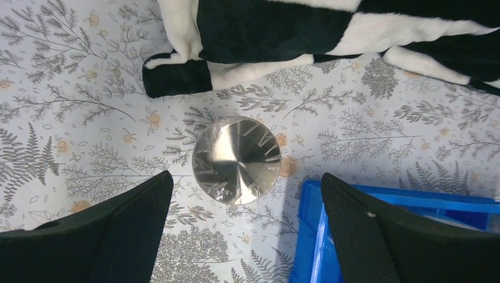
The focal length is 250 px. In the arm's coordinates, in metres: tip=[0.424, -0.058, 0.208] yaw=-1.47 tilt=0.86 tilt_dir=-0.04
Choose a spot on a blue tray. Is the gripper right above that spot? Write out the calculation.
Blue tray: at (422, 201)
Where the gripper would land: (238, 167)
Gap right in the image ~ 0.229 m
Gap up in the image ~ -0.052 m
Image right, in the arm's axes = (cos(yaw), sin(yaw)) = (cos(-1.47), sin(-1.47)) = (0.101, -0.995)
Image up, in the arm's axes = (-sin(yaw), cos(yaw)) = (0.995, 0.101)
Move = gap right * image right + gap up * image up = 0.229 * (0.101, -0.995) + (-0.052) * (0.995, 0.101) = (-0.029, -0.233) m
New position = tip + move = (0.424, -0.058) + (-0.029, -0.233) = (0.395, -0.291) m
Length of the move = sqrt((-0.029)**2 + (-0.233)**2) = 0.235 m
Lined up (within 0.02 m)? 0.235 >= 0.02, so no
